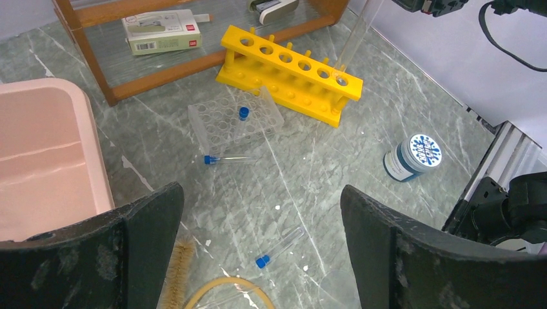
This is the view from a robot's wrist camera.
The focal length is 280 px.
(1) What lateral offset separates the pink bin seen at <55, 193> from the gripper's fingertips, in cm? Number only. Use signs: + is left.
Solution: 27.6
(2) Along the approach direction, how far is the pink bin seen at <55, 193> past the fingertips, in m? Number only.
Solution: 0.104
